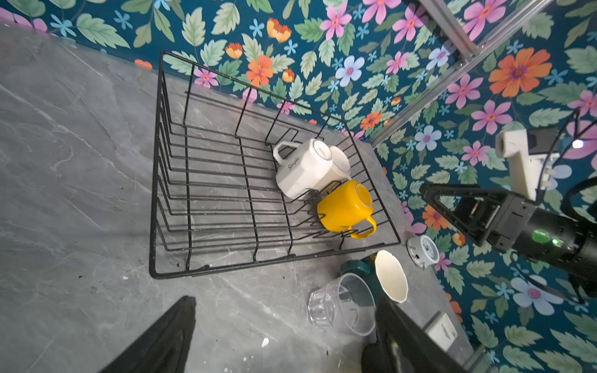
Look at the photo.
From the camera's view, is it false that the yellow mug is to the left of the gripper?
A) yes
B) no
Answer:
A
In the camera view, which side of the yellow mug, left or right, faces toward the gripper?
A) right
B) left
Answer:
B
